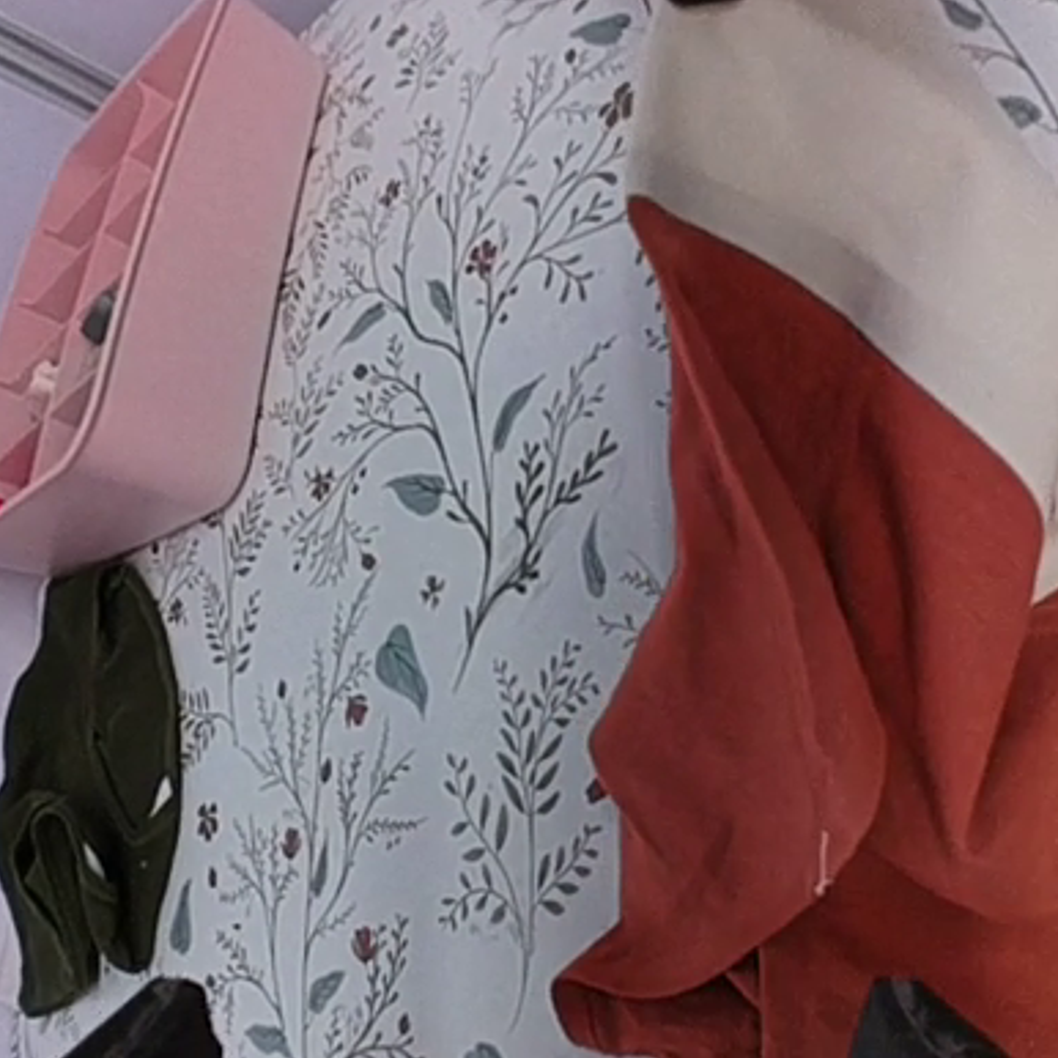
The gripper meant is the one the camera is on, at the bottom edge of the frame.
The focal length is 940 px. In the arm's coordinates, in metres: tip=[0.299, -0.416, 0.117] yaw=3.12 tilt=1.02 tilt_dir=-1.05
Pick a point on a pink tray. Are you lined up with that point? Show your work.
Pink tray: at (111, 445)
Going straight down, the gripper lands at: (838, 972)
Gap right in the image ≈ -0.253 m
Gap up in the image ≈ 0.182 m
Image right, in the arm's axes = (cos(yaw), sin(yaw)) = (cos(3.12), sin(3.12)) = (-1.000, 0.022)
Image up, in the arm's axes = (-sin(yaw), cos(yaw)) = (-0.022, -1.000)
Move = gap right × image right + gap up × image up = -0.253 × (-1.000, 0.022) + 0.182 × (-0.022, -1.000) = (0.249, -0.188) m
Target = tip + move = (0.299, -0.416) + (0.249, -0.188) = (0.548, -0.604) m
Distance to move = √(0.249² + (-0.188)²) = 0.312 m
Lined up (within 0.02 m)? 0.312 ≥ 0.02, so no
